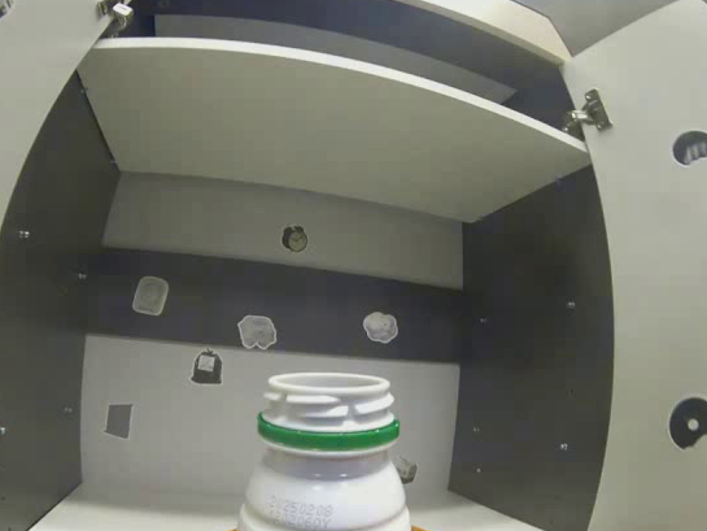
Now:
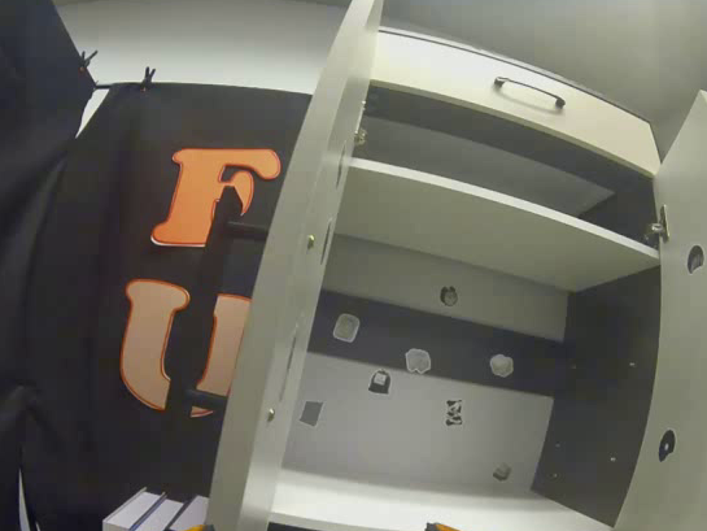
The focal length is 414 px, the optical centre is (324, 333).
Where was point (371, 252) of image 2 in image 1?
[174, 189]
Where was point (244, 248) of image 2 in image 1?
hidden
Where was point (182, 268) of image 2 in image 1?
out of view
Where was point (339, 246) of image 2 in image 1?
[125, 185]
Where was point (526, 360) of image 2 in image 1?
[414, 317]
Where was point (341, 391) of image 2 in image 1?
[154, 386]
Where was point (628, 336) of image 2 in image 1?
[562, 267]
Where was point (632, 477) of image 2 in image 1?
[602, 471]
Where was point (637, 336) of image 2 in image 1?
[577, 265]
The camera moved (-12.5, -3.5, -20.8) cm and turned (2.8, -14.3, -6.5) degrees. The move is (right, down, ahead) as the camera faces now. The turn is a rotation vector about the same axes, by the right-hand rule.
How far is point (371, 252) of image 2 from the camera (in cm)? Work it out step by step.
Same point in image 1: (174, 189)
Lens distortion: too large to triangulate
Depth ≈ 75.1 cm
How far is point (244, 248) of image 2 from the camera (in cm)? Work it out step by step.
Same point in image 1: hidden, so can't triangulate
Depth ≈ 89.5 cm
